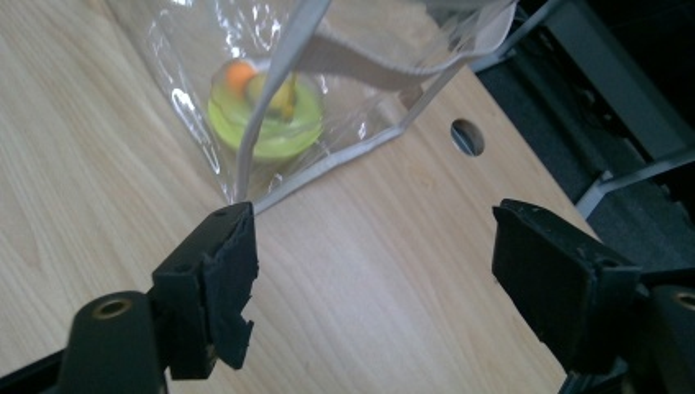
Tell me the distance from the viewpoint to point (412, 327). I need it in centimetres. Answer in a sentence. The camera sees point (412, 327) at a depth of 30.4 cm.
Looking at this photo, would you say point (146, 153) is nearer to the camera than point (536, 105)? Yes.
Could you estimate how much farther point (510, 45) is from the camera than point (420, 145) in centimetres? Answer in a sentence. Along the viewing axis, point (510, 45) lies beyond point (420, 145) by 126.1 cm.
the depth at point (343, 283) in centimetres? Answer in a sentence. Point (343, 283) sits 29.3 cm from the camera.
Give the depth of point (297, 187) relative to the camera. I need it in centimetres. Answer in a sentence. From the lens, point (297, 187) is about 30.6 cm away.
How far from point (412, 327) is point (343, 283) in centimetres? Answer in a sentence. Measured in 3D, the distance from point (343, 283) to point (412, 327) is 7.2 cm.
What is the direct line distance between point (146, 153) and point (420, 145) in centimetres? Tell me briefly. Straight-line distance, point (146, 153) to point (420, 145): 25.9 cm.
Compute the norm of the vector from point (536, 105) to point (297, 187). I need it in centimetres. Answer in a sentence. The vector from point (536, 105) to point (297, 187) has a length of 176.8 cm.
